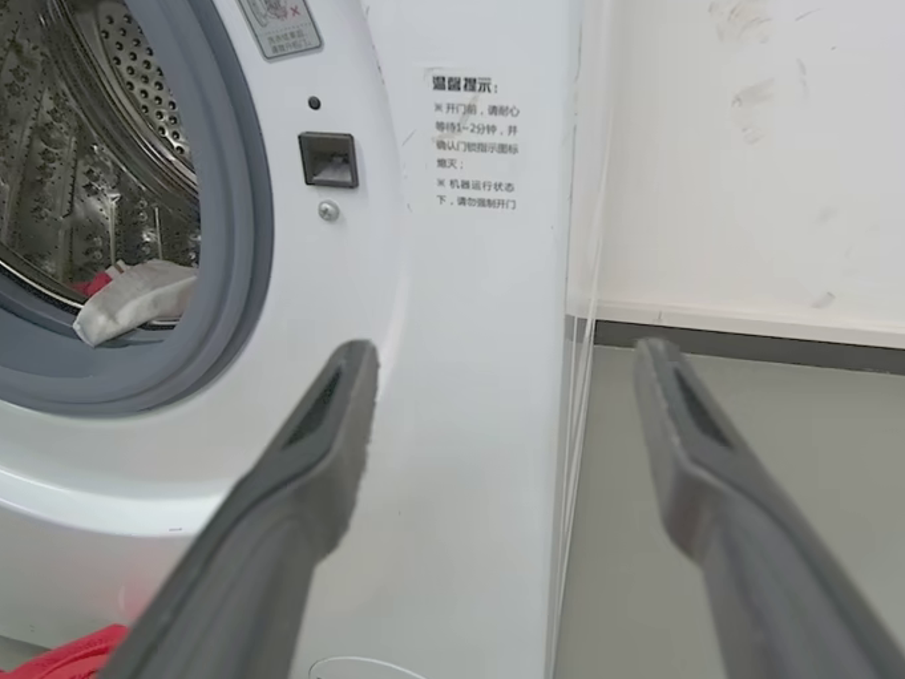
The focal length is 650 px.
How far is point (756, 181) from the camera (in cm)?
80.9
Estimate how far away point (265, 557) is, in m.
0.072
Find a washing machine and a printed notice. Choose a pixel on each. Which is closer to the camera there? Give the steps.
Washing machine: at (36, 68), depth ≈ 65.2 cm
Printed notice: at (479, 114), depth ≈ 22.3 cm
Compare the depths: 22.3 < 65.2
Closer: printed notice
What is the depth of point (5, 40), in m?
0.617
